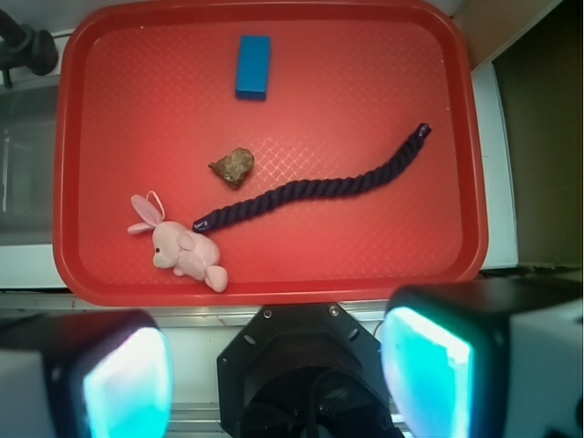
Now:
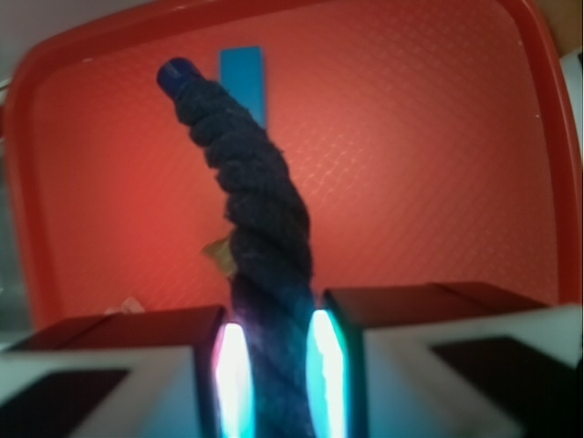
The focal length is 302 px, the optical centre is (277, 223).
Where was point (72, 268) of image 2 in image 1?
[97, 177]
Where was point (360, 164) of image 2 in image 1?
[327, 125]
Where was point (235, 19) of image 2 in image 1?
[254, 19]
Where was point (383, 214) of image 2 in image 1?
[340, 160]
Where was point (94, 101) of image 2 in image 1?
[141, 56]
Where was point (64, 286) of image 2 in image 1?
[86, 191]
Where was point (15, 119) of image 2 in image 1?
[73, 57]
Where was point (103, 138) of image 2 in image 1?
[143, 82]
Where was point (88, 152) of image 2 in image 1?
[129, 91]
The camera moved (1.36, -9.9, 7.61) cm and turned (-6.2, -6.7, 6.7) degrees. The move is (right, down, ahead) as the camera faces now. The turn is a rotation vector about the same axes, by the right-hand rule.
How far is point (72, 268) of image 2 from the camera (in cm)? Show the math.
Match in image 1: (97, 177)
Lens distortion: too large to triangulate
Depth by eye ~ 24.0 cm
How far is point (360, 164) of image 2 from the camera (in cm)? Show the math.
Match in image 1: (327, 125)
Lens distortion: small
Without the rotation = (327, 125) rotated by (6.2, 6.7, -6.7) degrees = (352, 77)
Shift in y = 77 - 164 = -87 px
Pixels from centre = 77 - 223 = -146 px
Depth = (focal length * move down - pixels from centre * move ahead) / shift = (302 * (-9.9) - (-146) * 7.61) / (-87) = (-2989.8 - (-1111.06)) / (-87) = -1878.74 / (-87) = 21.6 cm
